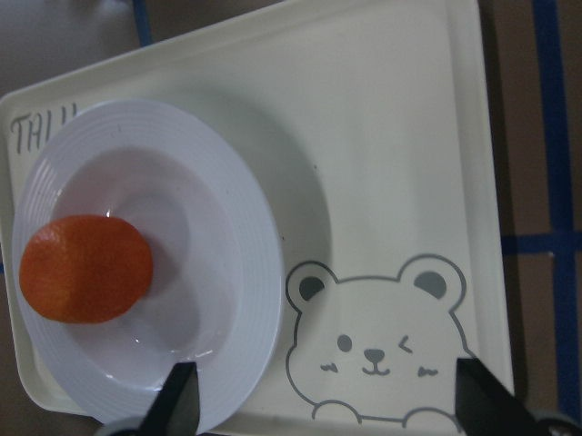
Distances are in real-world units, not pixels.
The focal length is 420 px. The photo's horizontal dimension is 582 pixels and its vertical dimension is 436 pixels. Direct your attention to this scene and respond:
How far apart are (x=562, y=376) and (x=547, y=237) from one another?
6.9 centimetres

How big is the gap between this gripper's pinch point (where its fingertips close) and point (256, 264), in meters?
0.087

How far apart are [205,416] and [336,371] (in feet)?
0.279

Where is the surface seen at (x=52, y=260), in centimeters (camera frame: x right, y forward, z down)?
(-13.9, 23.9, 2.6)

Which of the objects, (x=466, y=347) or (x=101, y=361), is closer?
(x=466, y=347)

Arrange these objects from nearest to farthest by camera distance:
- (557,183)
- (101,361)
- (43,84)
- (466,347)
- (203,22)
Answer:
(557,183) → (466,347) → (203,22) → (101,361) → (43,84)

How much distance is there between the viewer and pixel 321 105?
0.793 feet

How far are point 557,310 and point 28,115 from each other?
1.282ft

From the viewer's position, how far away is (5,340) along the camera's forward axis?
1.241 feet

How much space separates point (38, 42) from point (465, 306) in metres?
0.371

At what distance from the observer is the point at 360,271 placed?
239mm

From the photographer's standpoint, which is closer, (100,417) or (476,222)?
(476,222)

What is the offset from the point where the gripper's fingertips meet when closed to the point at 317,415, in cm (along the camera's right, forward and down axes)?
(0.2, 9.6, 6.2)

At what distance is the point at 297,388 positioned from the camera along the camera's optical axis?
0.259 meters

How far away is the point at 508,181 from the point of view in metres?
0.207

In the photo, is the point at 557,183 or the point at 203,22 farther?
the point at 203,22

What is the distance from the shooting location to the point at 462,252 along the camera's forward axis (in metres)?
0.216

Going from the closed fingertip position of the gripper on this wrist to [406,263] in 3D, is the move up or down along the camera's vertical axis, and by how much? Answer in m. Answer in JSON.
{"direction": "up", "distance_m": 0.034}

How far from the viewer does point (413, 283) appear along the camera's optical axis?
0.227m

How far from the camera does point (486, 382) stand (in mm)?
126

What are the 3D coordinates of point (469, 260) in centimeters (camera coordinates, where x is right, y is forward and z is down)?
(8.9, 21.5, 2.3)

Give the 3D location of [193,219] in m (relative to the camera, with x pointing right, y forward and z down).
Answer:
(-0.066, 0.268, 0.003)

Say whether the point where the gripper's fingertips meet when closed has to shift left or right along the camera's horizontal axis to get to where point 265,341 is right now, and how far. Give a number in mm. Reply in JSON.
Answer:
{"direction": "left", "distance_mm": 28}

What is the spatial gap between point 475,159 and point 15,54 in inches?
14.57

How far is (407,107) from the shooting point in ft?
0.729

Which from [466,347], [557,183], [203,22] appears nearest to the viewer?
[557,183]

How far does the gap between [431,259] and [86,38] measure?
29.3cm
